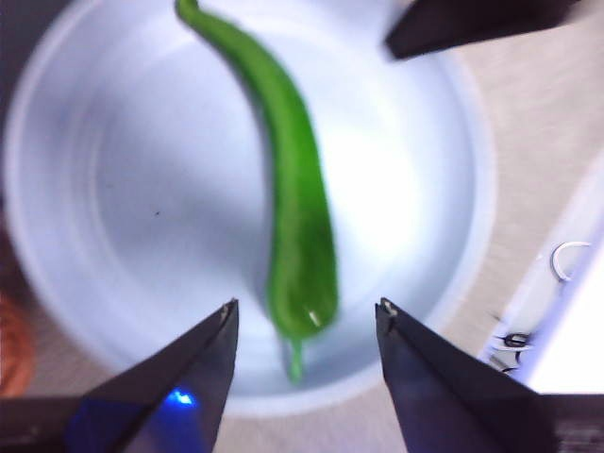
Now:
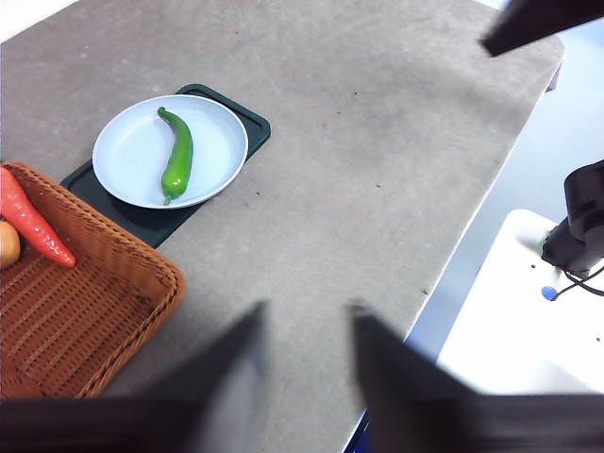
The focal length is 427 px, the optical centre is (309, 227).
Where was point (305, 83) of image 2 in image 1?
out of view
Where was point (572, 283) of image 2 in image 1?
out of view
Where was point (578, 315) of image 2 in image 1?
out of view
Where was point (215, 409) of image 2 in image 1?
on the gripper
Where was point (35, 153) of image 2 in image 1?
out of view
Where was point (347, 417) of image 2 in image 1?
out of view
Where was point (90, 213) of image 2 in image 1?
out of view
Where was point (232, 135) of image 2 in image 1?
out of view
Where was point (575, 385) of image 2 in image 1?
out of view
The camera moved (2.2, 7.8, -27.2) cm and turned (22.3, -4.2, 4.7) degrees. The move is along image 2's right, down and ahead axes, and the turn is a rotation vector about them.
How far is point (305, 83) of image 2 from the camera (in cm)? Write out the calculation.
Same point in image 1: out of view, so can't triangulate
Depth by eye ~ 69.8 cm
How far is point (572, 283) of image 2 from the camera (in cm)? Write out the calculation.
Same point in image 1: out of view, so can't triangulate
Depth by eye ~ 52.1 cm
